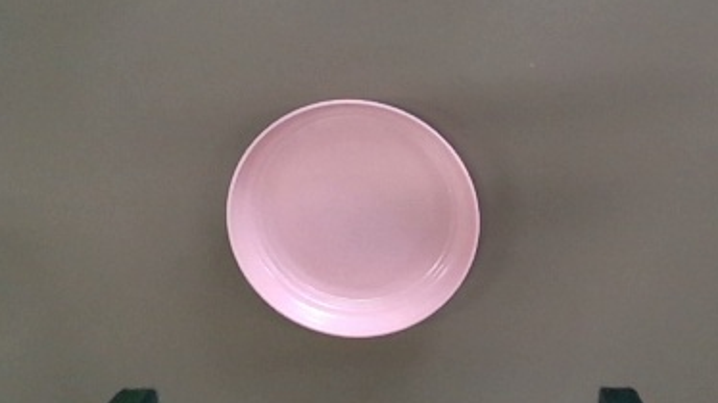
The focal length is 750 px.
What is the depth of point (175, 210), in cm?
60.9
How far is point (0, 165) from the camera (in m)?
0.604
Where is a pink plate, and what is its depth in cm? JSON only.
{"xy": [356, 215], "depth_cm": 60.5}
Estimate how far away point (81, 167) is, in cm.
60.2
